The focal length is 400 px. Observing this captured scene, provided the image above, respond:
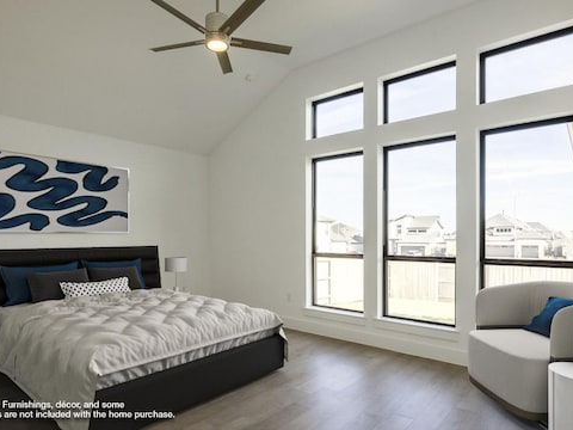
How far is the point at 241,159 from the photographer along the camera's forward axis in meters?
6.35

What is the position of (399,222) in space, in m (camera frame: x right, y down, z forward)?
(1.37, 0.09, 4.86)

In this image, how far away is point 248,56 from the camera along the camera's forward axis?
5148mm

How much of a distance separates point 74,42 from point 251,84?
2.32 metres

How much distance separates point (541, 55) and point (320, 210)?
3042 mm

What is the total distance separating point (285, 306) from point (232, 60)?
343 cm

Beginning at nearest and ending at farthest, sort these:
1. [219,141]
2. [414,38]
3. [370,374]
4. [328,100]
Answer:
[370,374] < [414,38] < [328,100] < [219,141]

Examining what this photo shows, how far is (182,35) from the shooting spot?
14.5 ft

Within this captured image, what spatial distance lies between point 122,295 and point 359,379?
2736 mm

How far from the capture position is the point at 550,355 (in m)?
2.79

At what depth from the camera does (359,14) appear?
436cm

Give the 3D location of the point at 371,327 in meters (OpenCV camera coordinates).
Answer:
(1.03, 1.37, 4.84)

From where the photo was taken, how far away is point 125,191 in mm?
5665

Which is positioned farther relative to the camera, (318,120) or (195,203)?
(195,203)

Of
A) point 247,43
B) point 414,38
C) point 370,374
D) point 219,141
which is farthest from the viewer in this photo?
point 219,141

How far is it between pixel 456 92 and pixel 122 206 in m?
4.54

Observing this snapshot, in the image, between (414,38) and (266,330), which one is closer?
(266,330)

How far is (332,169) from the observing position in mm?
5552

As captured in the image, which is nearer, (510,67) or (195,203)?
(510,67)

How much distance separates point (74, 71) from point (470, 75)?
432cm

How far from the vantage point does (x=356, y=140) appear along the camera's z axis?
16.6 feet

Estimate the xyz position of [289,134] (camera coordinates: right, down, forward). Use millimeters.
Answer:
(40, -1167, 5752)

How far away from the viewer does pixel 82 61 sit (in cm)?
435
